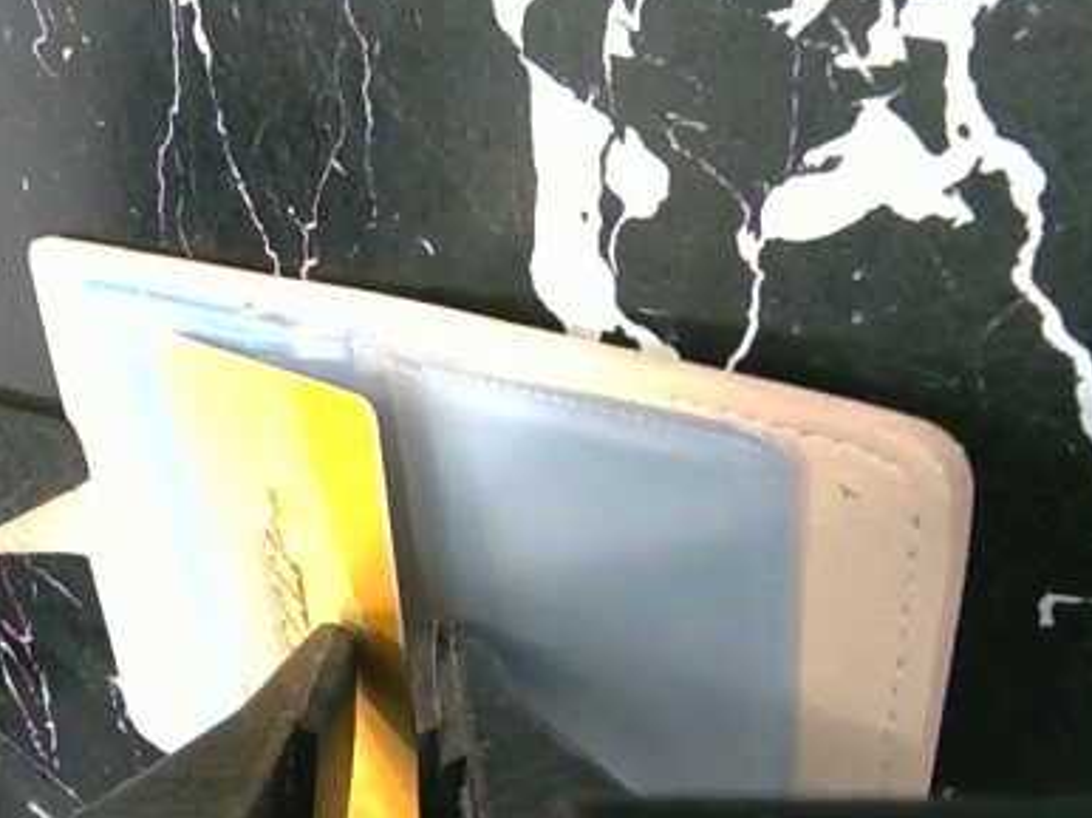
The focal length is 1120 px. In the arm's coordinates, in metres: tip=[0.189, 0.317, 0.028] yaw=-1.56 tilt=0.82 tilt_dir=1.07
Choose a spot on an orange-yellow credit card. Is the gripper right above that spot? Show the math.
Orange-yellow credit card: at (284, 448)
Spot straight below the gripper: (403, 632)
Offset right in the image: about -0.026 m
Offset up in the image: about 0.018 m
Image right, in the arm's axes = (cos(yaw), sin(yaw)) = (cos(-1.56), sin(-1.56)) = (0.011, -1.000)
Image up, in the arm's axes = (-sin(yaw), cos(yaw)) = (1.000, 0.011)
Move = offset right * image right + offset up * image up = -0.026 * (0.011, -1.000) + 0.018 * (1.000, 0.011) = (0.018, 0.026) m
Goal = tip + move = (0.189, 0.317) + (0.018, 0.026) = (0.207, 0.343) m
Length of the move = sqrt(0.018^2 + 0.026^2) = 0.032 m
Lined up (within 0.02 m)? 0.032 >= 0.02, so no
